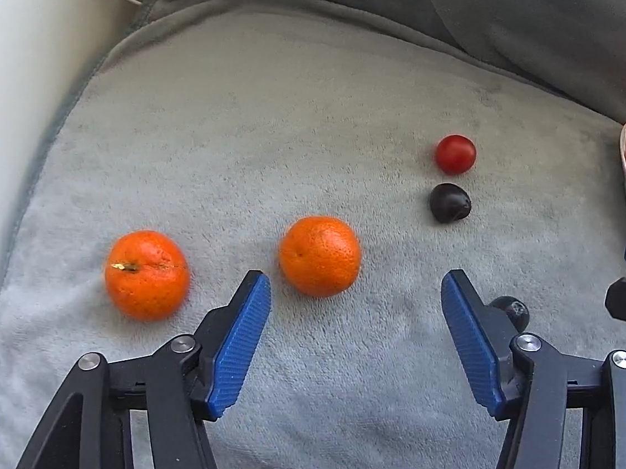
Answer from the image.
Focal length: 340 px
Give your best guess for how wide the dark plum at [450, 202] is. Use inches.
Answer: 1 in
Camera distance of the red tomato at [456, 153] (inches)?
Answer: 8 in
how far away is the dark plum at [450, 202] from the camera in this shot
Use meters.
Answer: 0.18 m
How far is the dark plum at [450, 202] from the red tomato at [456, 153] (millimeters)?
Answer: 33 mm
